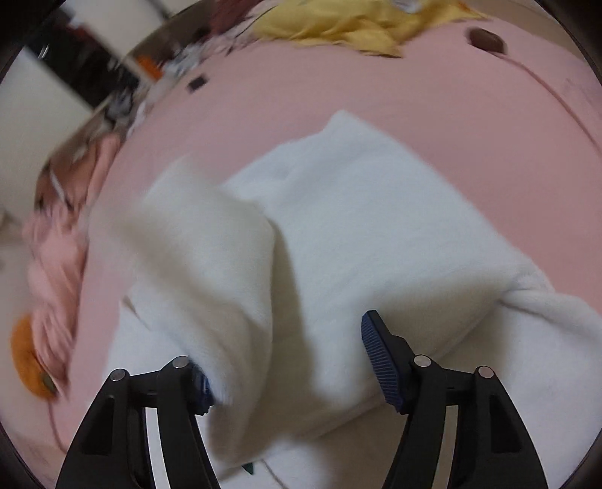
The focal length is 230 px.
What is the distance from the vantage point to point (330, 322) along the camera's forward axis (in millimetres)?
128

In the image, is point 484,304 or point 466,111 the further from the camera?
point 466,111

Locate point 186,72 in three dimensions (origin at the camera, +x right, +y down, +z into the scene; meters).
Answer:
(-0.616, -0.994, 0.848)

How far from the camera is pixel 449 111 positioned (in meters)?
0.156

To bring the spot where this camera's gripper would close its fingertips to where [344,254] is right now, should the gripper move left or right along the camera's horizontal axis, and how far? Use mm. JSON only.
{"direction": "right", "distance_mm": 27}

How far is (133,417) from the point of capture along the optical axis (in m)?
0.048

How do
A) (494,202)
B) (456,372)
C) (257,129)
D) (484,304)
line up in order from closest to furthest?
(456,372) < (484,304) < (494,202) < (257,129)

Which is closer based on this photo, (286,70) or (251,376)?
(251,376)

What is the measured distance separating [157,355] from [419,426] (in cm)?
23.2

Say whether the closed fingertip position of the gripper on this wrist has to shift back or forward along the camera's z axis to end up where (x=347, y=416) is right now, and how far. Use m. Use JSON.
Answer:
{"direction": "back", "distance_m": 0.024}

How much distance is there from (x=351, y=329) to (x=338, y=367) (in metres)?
0.023

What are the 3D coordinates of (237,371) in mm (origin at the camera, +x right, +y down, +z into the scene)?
(-30, 55, 98)

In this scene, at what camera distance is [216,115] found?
0.346 metres

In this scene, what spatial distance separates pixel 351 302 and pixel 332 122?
0.473ft

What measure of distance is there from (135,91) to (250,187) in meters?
1.396

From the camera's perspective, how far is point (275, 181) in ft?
0.611

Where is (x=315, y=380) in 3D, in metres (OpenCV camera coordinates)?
(0.009, 0.071, 0.119)

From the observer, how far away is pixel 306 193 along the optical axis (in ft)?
0.547

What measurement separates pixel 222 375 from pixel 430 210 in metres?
0.143

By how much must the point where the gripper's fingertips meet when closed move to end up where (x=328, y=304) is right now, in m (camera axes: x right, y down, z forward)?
(0.017, -0.006, 0.002)

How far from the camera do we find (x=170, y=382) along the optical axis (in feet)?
0.203

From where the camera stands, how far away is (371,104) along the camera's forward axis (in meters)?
0.199

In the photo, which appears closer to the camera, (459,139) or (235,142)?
(459,139)

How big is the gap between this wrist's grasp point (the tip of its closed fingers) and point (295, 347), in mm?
21

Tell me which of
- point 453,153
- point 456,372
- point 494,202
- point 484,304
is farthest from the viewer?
point 453,153

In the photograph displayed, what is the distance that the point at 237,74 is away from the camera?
422 millimetres

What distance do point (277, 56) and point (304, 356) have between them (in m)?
0.572
